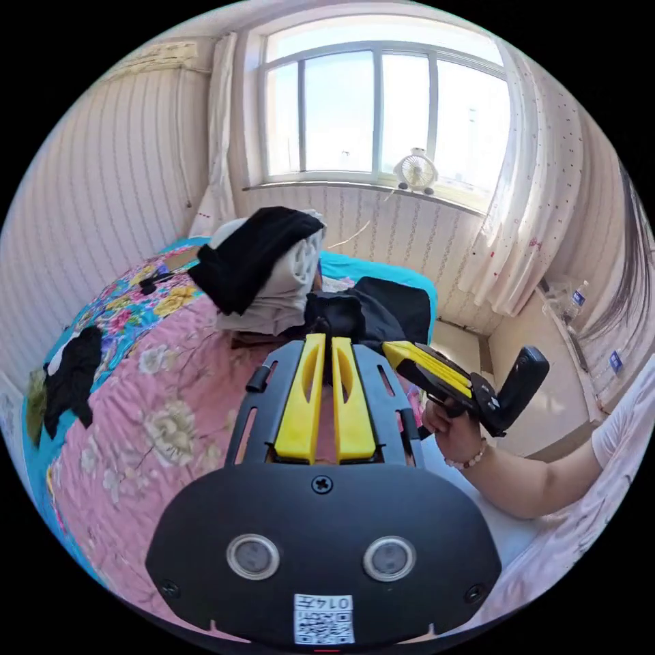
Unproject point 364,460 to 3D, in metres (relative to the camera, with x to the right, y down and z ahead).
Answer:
(0.012, 0.046, 0.061)

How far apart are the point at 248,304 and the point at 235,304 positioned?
3.0 centimetres

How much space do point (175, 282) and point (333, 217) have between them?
118.4cm

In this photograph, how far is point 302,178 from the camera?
4.364 feet

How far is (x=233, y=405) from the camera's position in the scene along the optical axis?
1.315 ft

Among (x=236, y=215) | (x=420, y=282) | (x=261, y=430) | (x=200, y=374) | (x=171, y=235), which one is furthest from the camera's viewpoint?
(x=236, y=215)

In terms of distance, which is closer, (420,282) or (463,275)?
(420,282)

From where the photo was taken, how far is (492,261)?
36.52 inches

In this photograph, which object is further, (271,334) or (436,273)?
(436,273)

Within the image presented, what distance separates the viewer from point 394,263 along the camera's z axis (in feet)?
4.621

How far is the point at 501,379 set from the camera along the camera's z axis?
3.424ft

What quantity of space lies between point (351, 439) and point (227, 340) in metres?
0.578

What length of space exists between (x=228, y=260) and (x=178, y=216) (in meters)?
1.721

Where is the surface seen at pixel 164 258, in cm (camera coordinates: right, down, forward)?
(-124.1, -57.0, 105.0)

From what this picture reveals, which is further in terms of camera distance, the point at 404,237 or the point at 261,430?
the point at 404,237

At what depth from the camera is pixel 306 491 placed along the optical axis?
4.4cm

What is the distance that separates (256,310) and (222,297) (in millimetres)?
86

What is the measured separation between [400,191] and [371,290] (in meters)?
0.941

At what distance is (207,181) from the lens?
1263mm

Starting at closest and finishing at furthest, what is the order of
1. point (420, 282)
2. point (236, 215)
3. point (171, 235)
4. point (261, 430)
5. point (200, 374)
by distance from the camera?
point (261, 430) < point (200, 374) < point (420, 282) < point (171, 235) < point (236, 215)

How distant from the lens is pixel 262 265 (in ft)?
1.149

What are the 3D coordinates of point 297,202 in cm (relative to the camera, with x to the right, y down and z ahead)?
(-27.4, -109.0, 134.8)

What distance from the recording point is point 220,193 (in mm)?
1312
